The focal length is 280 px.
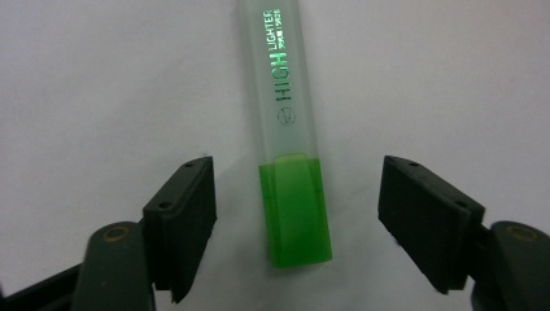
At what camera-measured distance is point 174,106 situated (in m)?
0.120

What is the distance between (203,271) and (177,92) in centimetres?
7.6

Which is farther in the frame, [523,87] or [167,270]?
[523,87]

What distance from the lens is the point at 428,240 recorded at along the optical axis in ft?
0.237

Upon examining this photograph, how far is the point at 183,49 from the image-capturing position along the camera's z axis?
12.2cm

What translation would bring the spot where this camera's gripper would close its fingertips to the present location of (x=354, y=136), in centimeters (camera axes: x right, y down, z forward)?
(2.5, -1.6, 0.9)

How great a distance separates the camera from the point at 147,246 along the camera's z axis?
6.2cm

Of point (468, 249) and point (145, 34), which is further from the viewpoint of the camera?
point (145, 34)

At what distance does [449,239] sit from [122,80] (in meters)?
0.130

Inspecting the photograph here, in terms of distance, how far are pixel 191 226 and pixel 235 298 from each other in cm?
5.9

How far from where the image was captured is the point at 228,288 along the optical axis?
115 mm

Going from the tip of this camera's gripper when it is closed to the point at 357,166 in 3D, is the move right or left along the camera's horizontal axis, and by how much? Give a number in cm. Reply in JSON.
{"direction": "right", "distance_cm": 2.6}

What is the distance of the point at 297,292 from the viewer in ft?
0.383

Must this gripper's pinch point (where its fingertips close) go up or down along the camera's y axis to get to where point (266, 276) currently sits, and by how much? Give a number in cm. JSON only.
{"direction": "down", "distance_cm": 4.3}

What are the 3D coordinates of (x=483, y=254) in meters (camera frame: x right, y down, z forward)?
(0.046, 0.022, 0.061)

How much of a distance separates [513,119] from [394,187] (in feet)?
0.284

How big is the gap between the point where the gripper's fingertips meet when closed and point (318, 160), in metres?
0.010

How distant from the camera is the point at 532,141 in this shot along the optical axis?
127 millimetres

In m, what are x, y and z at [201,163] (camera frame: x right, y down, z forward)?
(-0.023, 0.003, 0.088)

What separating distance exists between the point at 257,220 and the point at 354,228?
1.63 inches

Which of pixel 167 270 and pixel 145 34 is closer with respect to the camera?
pixel 167 270

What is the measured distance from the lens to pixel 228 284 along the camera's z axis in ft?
0.379

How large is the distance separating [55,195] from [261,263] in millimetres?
90

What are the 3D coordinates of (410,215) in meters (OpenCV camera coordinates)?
(0.038, 0.017, 0.079)

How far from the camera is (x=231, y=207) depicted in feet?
0.387
